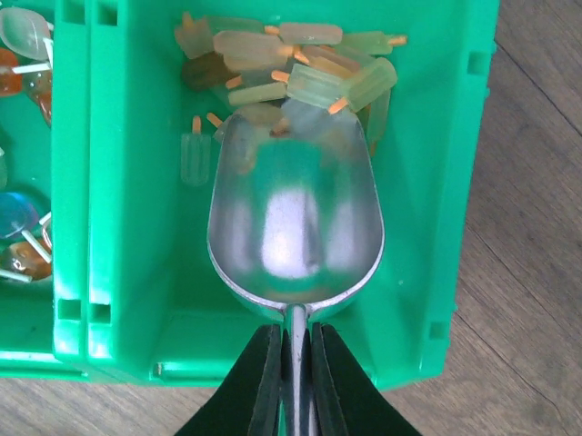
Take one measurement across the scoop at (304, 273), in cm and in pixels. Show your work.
Physical span ≈ 4.9 cm
Endpoints: (219, 275), (373, 272)
Apparent span = √((373 - 219)² + (275 - 272)²) = 154 px
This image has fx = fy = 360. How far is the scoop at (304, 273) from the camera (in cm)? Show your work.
Depth = focal length · physical span / apparent span = 360 · 4.9 / 154 = 11.5 cm
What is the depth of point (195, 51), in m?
0.161
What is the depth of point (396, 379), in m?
0.132
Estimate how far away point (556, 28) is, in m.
0.187
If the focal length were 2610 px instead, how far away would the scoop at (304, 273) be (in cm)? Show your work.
Depth = focal length · physical span / apparent span = 2610 · 4.9 / 154 = 83.0 cm
